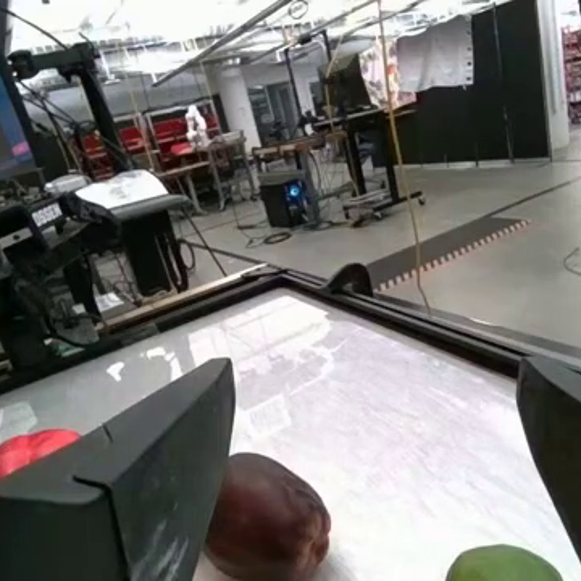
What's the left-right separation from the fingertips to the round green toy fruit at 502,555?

right 0.069 m

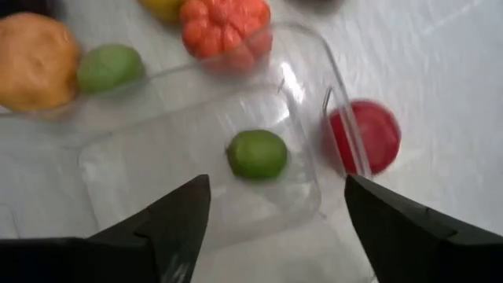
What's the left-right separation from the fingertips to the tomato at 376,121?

right 0.086 m

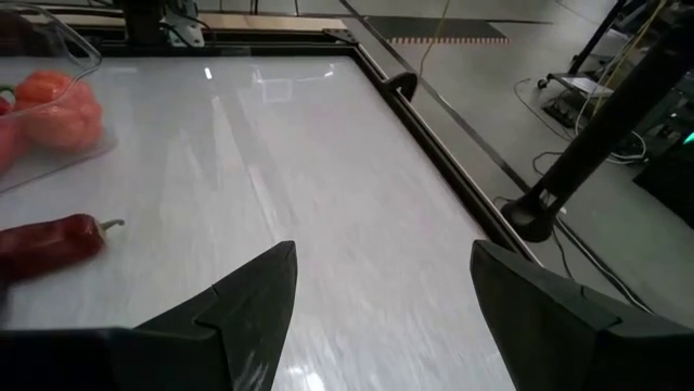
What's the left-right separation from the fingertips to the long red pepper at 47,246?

left 0.269 m

